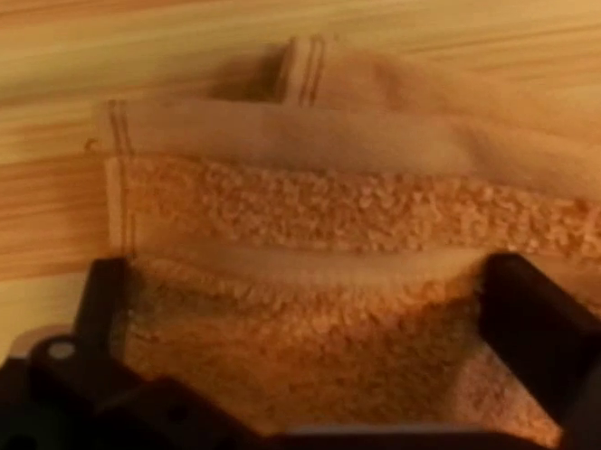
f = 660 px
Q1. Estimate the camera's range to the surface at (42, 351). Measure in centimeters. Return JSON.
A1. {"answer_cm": 10.8}

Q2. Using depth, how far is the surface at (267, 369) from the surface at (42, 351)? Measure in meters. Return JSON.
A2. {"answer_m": 0.056}

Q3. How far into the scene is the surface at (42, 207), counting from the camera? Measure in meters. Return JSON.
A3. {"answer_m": 0.145}

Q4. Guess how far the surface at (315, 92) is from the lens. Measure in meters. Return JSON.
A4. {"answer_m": 0.140}

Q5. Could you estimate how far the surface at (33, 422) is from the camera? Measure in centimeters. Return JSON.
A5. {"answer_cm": 9.9}

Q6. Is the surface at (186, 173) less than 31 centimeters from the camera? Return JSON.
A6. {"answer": true}

